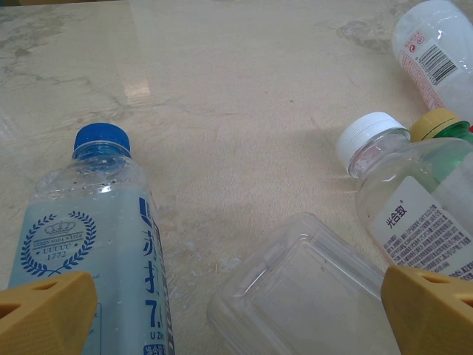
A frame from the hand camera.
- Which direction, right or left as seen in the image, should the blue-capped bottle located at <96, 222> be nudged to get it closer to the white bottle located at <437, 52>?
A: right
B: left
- A
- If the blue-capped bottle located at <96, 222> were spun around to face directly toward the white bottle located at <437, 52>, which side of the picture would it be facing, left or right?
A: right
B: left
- A
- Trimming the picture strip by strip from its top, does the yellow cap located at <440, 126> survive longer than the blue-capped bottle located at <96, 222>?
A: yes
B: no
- B
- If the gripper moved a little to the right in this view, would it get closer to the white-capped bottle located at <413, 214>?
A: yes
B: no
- A
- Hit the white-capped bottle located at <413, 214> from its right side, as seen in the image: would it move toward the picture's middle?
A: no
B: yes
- B
